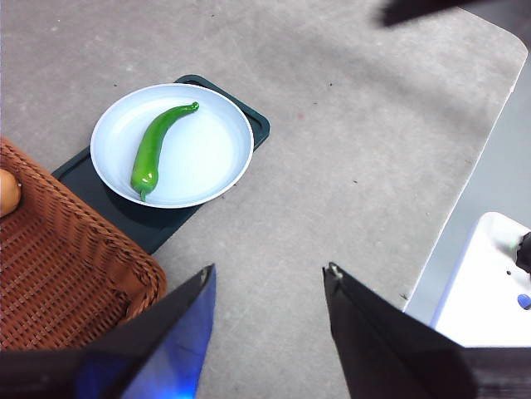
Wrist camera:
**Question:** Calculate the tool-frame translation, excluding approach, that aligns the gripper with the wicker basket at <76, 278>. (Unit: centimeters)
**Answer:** It's 20.3 centimeters left and 14.3 centimeters down.

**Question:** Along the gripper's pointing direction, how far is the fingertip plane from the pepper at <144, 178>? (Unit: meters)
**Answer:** About 0.309 meters along the axis.

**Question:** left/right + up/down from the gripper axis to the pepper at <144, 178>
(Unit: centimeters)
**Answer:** It's 14.9 centimeters left and 5.9 centimeters down.

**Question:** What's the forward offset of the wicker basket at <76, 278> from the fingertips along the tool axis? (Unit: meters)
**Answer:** Something like 0.226 meters.

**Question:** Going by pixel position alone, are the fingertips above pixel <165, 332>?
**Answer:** Yes.

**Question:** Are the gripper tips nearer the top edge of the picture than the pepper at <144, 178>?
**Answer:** No.

